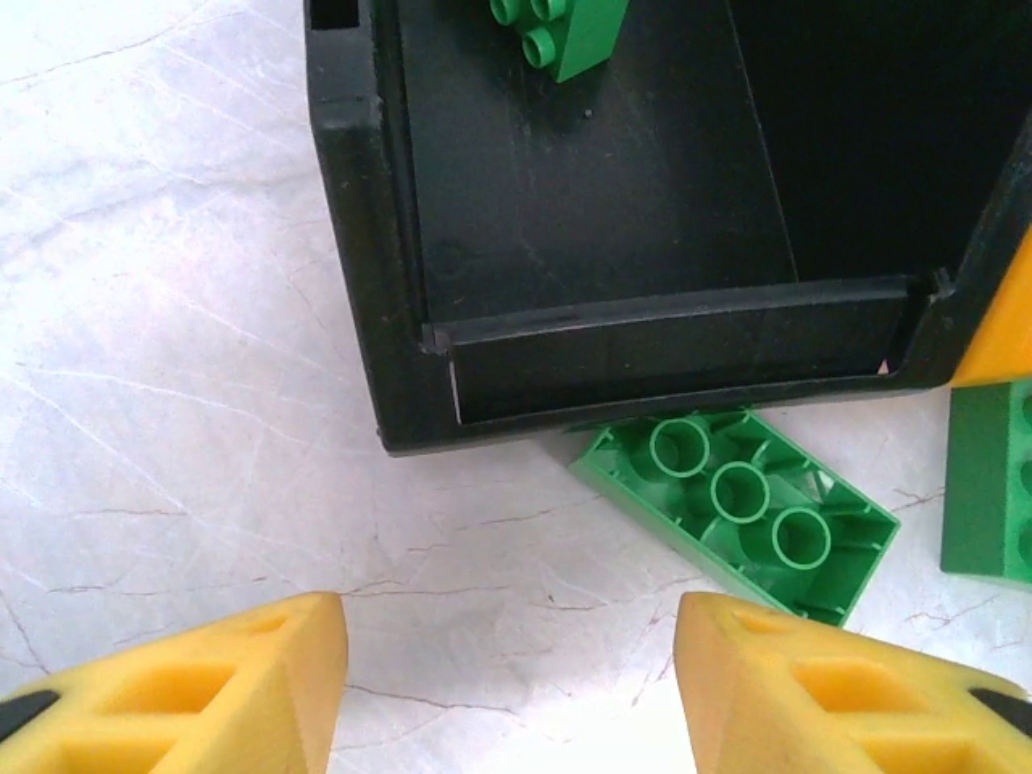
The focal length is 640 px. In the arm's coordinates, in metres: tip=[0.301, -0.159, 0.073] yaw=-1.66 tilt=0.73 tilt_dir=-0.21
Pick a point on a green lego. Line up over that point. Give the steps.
Green lego: pixel (715, 482)
Going straight down, the gripper lands at: (485, 605)
Offset right in the image ≈ 0.048 m
Offset up in the image ≈ 0.025 m
Image right, in the arm's axes = (cos(yaw), sin(yaw)) = (cos(-1.66), sin(-1.66)) = (-0.089, -0.996)
Image up, in the arm's axes = (-sin(yaw), cos(yaw)) = (0.996, -0.089)
Move = offset right × image right + offset up × image up = 0.048 × (-0.089, -0.996) + 0.025 × (0.996, -0.089) = (0.021, -0.050) m
New position = tip + move = (0.301, -0.159) + (0.021, -0.050) = (0.322, -0.209) m
Length of the move = √(0.021² + (-0.050)²) = 0.054 m
Lined up already (within 0.02 m)? 0.054 ≥ 0.02, so no
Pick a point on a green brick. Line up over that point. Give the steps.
Green brick: pixel (987, 523)
Going straight down, the gripper lands at: (485, 605)
Offset right in the image ≈ 0.117 m
Offset up in the image ≈ 0.017 m
Image right, in the arm's axes = (cos(yaw), sin(yaw)) = (cos(-1.66), sin(-1.66)) = (-0.089, -0.996)
Image up, in the arm's axes = (-sin(yaw), cos(yaw)) = (0.996, -0.089)
Move = offset right × image right + offset up × image up = 0.117 × (-0.089, -0.996) + 0.017 × (0.996, -0.089) = (0.007, -0.118) m
New position = tip + move = (0.301, -0.159) + (0.007, -0.118) = (0.308, -0.277) m
Length of the move = √(0.007² + (-0.118)²) = 0.118 m
Lined up already (within 0.02 m)? 0.118 ≥ 0.02, so no
